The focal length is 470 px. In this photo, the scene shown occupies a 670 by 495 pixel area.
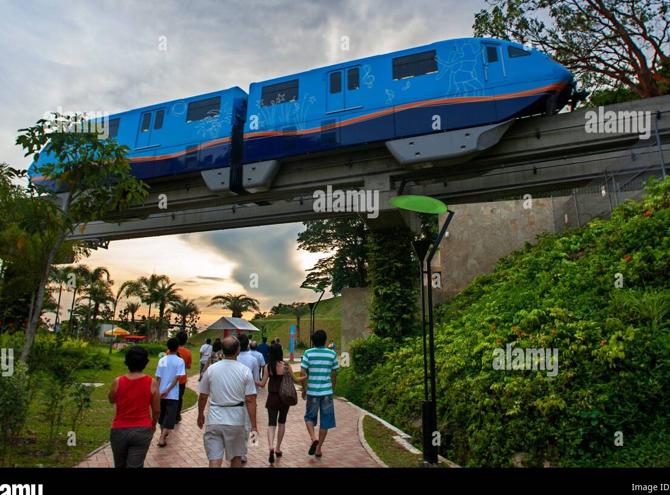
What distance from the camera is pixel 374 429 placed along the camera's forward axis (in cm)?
862

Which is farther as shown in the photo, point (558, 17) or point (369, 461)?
point (558, 17)

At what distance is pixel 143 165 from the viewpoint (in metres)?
16.1

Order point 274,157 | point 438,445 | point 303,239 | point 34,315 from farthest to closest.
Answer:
point 303,239 > point 274,157 > point 34,315 > point 438,445

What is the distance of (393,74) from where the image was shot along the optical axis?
13.0 m

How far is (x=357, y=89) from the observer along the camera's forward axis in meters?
13.3

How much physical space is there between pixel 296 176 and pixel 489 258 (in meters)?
7.90

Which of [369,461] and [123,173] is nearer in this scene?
[369,461]

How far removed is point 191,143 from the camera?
611 inches

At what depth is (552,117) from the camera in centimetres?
1253

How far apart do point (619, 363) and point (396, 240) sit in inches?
378

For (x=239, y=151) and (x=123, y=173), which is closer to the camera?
(x=123, y=173)

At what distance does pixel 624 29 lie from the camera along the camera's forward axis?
1863 centimetres

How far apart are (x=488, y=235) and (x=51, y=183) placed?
16651 mm

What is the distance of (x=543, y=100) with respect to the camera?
38.7ft

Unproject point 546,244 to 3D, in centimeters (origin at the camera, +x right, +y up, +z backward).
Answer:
(655, 11, -1437)

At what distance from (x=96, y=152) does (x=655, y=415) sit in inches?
373

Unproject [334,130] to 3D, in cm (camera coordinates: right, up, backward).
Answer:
(0, 340, -1351)

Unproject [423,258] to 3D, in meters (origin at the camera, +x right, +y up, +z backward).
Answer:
(1.39, -0.17, -7.32)

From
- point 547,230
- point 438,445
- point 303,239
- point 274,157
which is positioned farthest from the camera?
point 303,239

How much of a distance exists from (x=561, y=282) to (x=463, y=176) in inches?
230

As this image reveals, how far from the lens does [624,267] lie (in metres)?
8.34

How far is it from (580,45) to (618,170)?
33.3 ft
